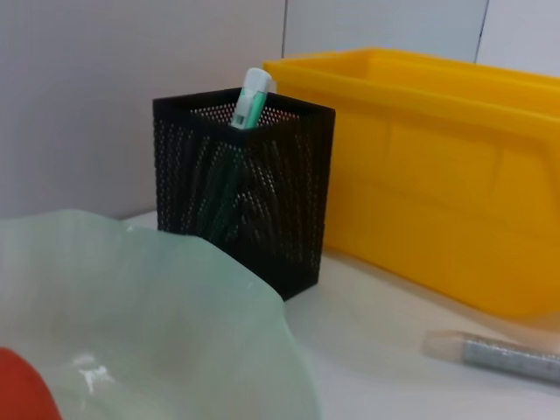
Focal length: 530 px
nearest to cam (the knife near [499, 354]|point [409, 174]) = knife near [499, 354]
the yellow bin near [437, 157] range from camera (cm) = 30
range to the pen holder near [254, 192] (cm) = 26
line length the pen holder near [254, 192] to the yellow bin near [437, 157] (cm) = 11
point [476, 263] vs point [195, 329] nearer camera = point [195, 329]
